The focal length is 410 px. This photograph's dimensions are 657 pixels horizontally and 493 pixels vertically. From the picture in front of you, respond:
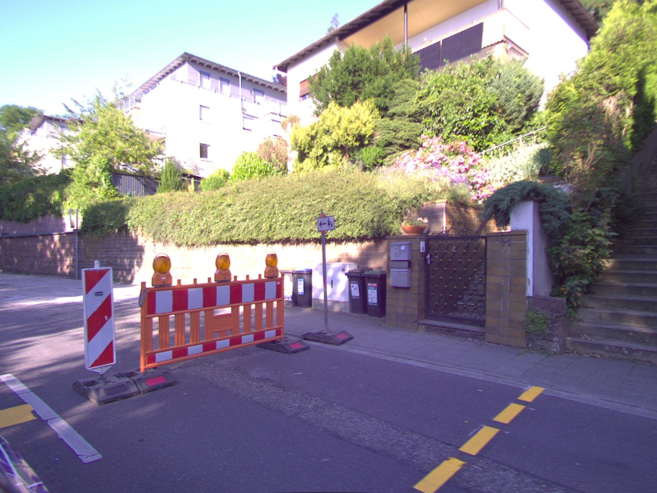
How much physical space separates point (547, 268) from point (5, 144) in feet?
139

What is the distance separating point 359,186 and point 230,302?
4798 millimetres

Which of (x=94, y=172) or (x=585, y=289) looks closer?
(x=585, y=289)

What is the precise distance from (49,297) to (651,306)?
52.7ft

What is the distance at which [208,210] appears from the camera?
13.0 meters

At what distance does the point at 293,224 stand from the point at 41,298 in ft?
30.7

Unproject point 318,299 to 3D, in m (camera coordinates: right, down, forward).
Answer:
(-0.24, 1.17, 9.42)

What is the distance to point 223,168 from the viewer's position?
32.0 m

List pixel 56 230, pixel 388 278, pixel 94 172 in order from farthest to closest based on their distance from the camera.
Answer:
pixel 56 230, pixel 94 172, pixel 388 278

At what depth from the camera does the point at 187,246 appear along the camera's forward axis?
1389cm

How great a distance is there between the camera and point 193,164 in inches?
1191

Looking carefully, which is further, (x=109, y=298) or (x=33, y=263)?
(x=33, y=263)

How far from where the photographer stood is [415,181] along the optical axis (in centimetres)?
814

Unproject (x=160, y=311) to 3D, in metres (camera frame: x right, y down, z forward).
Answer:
(-3.97, 1.50, 9.67)

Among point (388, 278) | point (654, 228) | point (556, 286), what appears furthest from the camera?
point (654, 228)

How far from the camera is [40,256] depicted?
23360mm

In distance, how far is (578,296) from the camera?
6.08 metres

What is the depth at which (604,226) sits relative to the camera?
6.74 metres

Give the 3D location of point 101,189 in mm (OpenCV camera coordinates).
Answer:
(-11843, -2892, 21275)

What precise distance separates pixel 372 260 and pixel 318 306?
1679 mm

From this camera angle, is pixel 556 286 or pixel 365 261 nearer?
pixel 556 286

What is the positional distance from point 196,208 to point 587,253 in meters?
11.2

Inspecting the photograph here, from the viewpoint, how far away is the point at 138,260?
1629 centimetres
